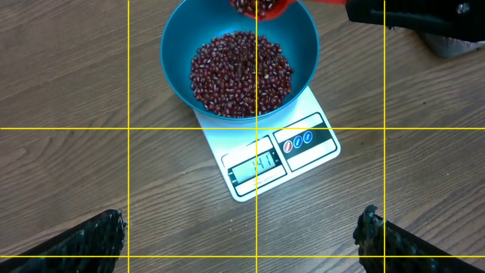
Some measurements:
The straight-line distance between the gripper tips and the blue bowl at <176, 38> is 249 mm.
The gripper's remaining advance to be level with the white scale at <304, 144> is 209 mm.
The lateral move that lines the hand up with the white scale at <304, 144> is 78 mm to the right.
